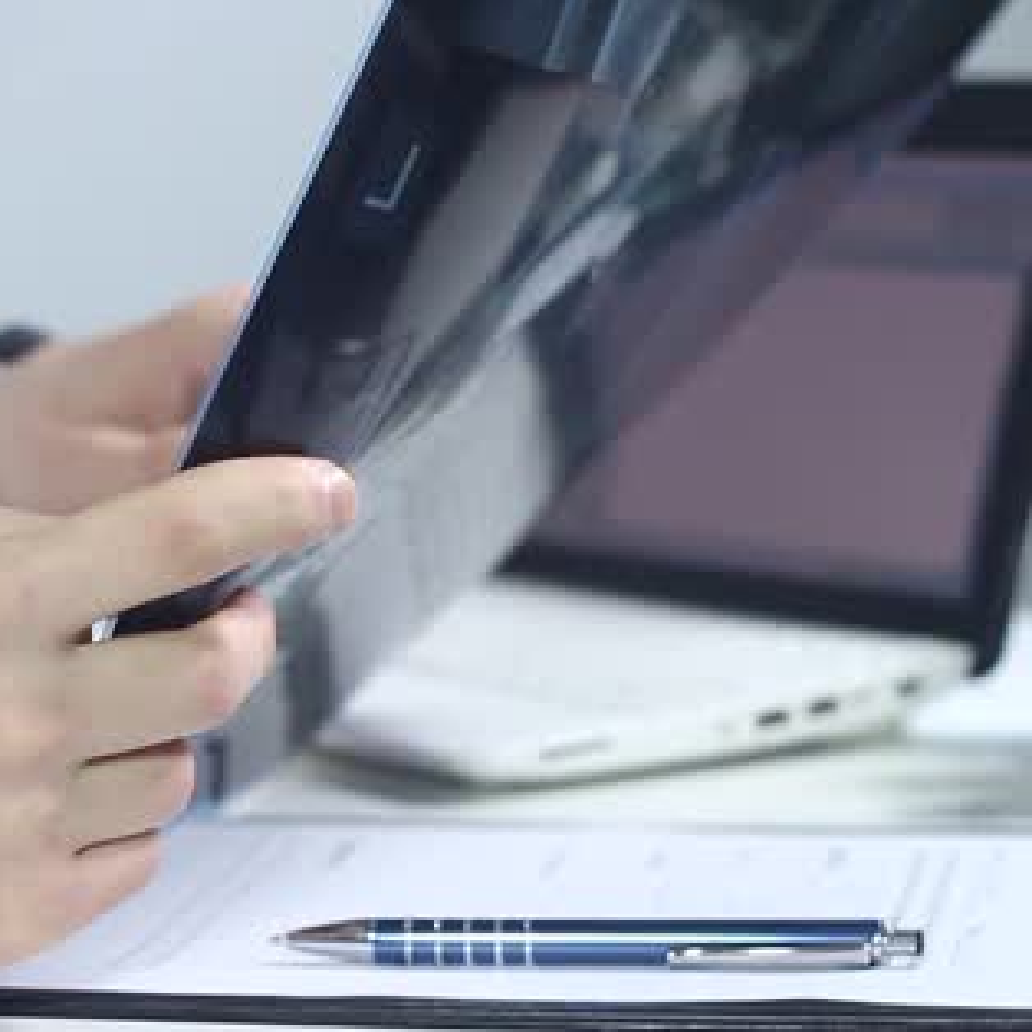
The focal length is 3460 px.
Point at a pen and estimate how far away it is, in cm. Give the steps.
Position in the image: (609, 944)
Edge pixels: (274, 938), (918, 944)
Apparent span = √((918 - 274)² + (944 - 938)²) = 644 px
Real span ≈ 14.3 cm
Depth = focal length · real span / apparent span = 3460 · 14.3 / 644 = 76.8 cm
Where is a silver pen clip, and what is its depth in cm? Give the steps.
Position in the image: (797, 954)
Edge pixels: (668, 961), (921, 948)
Apparent span = √((921 - 668)² + (961 - 948)²) = 253 px
Real span ≈ 5.6 cm
Depth = focal length · real span / apparent span = 3460 · 5.6 / 253 = 76.6 cm
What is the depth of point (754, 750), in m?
0.975
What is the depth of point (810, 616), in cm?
101.9
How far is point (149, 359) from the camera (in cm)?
99.2
